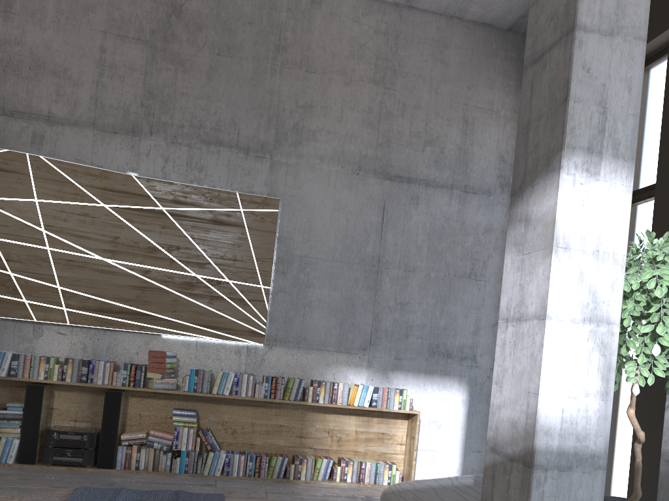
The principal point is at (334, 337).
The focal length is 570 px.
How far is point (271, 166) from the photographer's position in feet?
19.4

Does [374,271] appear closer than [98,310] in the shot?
No

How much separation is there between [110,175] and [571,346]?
4.56 metres

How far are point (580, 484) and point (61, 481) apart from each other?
408cm

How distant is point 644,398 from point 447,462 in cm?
239

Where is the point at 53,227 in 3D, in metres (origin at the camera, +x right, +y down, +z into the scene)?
(-2.59, -1.00, 5.28)

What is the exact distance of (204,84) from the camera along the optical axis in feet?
18.9

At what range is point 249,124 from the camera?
19.2 ft

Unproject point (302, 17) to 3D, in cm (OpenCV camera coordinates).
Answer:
(-33, -334, 598)

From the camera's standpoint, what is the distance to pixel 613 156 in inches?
112

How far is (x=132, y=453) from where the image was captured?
538 centimetres

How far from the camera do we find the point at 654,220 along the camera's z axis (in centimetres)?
448

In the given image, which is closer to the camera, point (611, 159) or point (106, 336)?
point (611, 159)

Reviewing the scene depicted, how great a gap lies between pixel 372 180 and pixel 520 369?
3693 millimetres

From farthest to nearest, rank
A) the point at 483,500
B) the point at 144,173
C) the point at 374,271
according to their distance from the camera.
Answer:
the point at 374,271
the point at 144,173
the point at 483,500

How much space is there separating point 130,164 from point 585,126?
4340 mm

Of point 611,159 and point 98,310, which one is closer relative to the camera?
point 611,159

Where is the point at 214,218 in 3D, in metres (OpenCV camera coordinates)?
(-1.21, -1.19, 5.77)

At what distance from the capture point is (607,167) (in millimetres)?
2844

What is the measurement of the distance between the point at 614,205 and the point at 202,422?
168 inches

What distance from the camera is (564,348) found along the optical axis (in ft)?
9.18

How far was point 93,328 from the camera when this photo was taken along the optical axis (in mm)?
5563

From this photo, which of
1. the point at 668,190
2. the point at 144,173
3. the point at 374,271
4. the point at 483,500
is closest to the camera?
the point at 483,500
